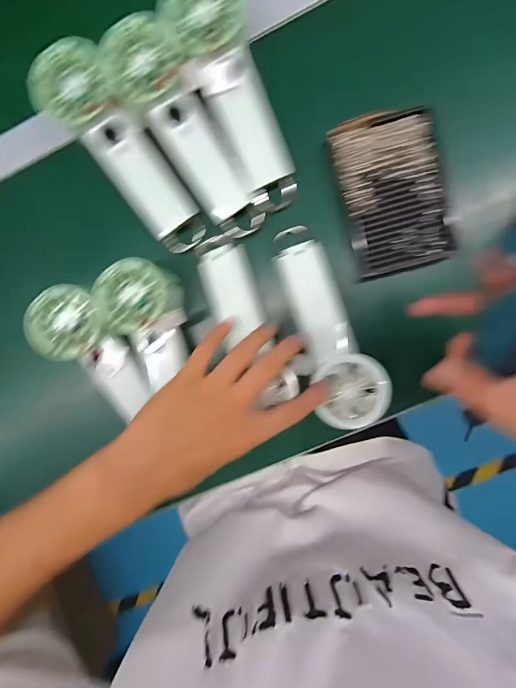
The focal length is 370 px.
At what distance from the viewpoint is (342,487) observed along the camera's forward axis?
1.393 ft

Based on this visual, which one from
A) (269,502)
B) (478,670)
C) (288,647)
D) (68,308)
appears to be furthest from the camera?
(269,502)

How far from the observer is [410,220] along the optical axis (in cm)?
35.4

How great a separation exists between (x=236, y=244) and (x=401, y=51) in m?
0.783

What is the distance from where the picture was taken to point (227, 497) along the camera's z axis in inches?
18.93

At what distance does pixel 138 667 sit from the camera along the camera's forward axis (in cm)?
26.6

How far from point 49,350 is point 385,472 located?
37.5 cm

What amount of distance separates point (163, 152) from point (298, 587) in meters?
0.410

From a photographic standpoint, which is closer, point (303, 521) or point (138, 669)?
point (138, 669)

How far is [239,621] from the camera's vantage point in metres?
0.303

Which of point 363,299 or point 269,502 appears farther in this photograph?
point 269,502

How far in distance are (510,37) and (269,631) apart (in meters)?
1.006

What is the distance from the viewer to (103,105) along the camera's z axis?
0.327 meters

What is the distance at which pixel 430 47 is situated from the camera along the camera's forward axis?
788 mm

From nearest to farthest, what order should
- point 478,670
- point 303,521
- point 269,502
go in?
point 478,670, point 303,521, point 269,502

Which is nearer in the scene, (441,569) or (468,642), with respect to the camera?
(468,642)

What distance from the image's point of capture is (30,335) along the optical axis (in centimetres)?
34.0

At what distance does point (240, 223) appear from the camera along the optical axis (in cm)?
36.8

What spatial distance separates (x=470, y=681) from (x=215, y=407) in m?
0.229

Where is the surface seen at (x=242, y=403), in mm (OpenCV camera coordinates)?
(-11, 45, 284)

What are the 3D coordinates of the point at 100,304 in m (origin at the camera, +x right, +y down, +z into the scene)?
(-0.146, -0.036, 0.344)

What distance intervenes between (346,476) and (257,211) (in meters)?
0.312

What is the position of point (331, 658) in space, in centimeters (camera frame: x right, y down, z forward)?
(4.9, 21.0, 24.8)
